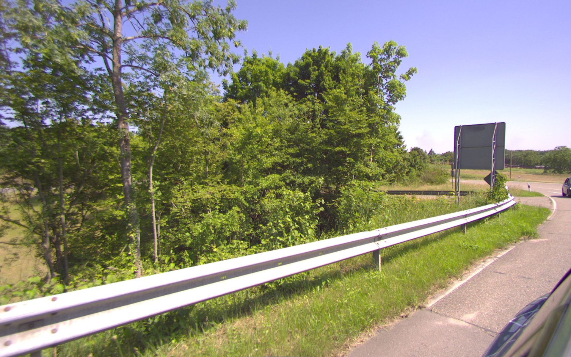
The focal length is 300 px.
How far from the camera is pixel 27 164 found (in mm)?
8027

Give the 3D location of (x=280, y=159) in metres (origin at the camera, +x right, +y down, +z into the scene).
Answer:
(-0.05, -0.59, 11.64)

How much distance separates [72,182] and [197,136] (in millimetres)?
3655

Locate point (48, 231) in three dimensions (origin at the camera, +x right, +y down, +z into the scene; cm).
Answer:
(-615, 142, 778)

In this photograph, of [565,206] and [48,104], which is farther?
[565,206]

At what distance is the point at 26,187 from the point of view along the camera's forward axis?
7.22m

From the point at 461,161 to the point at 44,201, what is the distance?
1601 centimetres

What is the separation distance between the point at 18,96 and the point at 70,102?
4.16ft

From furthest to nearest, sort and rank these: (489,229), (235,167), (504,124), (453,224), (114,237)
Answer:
(114,237) > (504,124) > (235,167) > (489,229) > (453,224)

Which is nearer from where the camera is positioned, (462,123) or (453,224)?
(453,224)

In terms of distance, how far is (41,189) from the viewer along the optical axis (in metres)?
7.48

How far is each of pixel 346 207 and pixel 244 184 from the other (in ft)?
12.1

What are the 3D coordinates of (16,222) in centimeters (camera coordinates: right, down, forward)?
(-680, 115, 756)

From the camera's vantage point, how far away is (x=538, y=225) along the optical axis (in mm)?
8968

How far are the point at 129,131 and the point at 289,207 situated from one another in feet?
13.2

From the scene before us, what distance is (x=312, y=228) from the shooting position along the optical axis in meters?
15.0

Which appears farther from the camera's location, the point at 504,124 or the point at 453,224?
the point at 504,124

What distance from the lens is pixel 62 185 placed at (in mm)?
8190

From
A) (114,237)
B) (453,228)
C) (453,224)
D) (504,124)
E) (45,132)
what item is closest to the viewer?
(453,224)

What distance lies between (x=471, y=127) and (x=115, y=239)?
86.6ft

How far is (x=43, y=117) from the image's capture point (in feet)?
27.1

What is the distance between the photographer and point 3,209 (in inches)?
325

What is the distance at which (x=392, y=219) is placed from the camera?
639cm
